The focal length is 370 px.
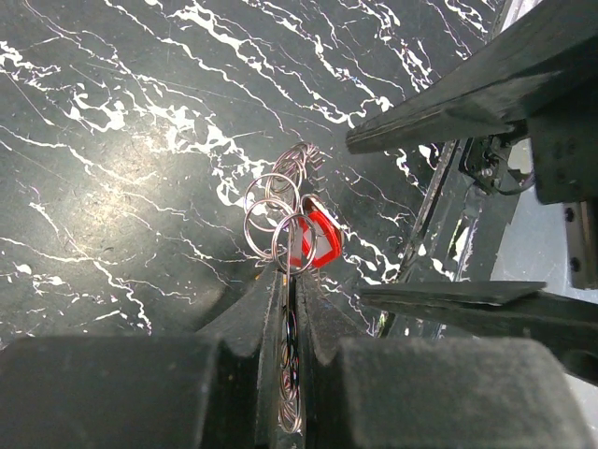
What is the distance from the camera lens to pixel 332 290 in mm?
368

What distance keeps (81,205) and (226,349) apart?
0.948 feet

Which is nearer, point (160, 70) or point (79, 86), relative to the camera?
point (79, 86)

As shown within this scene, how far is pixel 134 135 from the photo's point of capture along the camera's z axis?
0.305 m

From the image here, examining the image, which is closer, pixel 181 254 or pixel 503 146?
pixel 181 254

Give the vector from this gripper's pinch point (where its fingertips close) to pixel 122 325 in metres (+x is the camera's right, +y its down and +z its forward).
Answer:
(-0.131, 0.058, 0.136)

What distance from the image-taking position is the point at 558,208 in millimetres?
554

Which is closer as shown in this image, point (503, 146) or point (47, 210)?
point (47, 210)

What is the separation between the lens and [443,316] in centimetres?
13.7

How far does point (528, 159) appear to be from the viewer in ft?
1.739

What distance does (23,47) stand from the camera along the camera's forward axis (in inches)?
10.94

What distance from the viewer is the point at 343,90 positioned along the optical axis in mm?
403

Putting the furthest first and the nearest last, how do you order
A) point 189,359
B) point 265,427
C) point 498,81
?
1. point 498,81
2. point 265,427
3. point 189,359

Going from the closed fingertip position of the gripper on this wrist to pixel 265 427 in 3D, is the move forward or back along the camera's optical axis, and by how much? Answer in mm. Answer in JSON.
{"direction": "back", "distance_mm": 82}

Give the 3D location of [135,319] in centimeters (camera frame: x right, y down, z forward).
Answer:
(-12.4, 7.3, 28.9)

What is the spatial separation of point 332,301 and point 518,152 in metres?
0.371

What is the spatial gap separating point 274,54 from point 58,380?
15.30 inches

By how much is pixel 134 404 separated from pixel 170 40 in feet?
1.187

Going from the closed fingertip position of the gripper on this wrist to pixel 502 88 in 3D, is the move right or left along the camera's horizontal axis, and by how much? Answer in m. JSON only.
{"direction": "right", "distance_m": 0.066}

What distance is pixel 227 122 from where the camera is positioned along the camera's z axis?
341mm

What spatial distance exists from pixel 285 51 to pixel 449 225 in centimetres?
28.0

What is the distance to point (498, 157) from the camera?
1.617 feet

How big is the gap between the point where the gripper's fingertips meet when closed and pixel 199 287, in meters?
0.185

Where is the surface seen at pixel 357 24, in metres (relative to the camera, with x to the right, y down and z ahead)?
(0.076, -0.236, 0.423)

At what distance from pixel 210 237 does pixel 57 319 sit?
130mm

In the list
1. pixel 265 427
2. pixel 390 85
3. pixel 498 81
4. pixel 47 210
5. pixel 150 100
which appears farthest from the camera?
pixel 390 85

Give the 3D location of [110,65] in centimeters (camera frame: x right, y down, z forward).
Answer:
(-15.2, -13.5, 30.3)
